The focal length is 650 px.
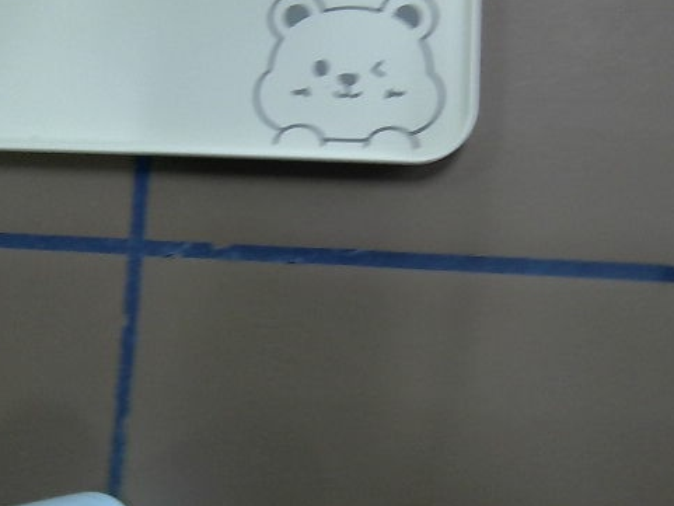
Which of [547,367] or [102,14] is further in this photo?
[102,14]

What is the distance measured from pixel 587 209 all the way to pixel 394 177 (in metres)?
0.11

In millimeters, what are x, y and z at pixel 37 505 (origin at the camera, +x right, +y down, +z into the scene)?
(-151, 127, 329)

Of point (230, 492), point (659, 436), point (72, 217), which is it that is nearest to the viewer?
point (659, 436)

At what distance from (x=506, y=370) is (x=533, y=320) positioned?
32mm

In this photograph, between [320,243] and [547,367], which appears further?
[320,243]

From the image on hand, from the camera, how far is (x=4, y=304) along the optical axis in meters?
0.40

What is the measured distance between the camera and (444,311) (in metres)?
0.37

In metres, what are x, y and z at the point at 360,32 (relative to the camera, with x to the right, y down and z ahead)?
(0.014, -0.133, 0.391)

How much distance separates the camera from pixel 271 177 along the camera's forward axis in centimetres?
38.8

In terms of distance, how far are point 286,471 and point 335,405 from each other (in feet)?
0.15

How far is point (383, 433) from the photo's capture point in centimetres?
36.3

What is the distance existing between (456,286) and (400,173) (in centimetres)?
7.4

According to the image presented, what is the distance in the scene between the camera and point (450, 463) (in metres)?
0.36

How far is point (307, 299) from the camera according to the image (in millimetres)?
377

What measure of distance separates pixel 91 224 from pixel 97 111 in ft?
0.23

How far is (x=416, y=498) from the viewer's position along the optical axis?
1.169 feet

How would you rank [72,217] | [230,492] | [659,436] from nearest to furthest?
[659,436] < [230,492] < [72,217]

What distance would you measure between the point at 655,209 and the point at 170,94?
293mm

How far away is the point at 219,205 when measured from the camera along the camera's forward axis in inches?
15.37

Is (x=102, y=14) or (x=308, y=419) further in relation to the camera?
(x=102, y=14)

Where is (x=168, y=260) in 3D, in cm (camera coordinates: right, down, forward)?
(-10.1, 0.4, 39.1)

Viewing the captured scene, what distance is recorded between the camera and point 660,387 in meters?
0.35
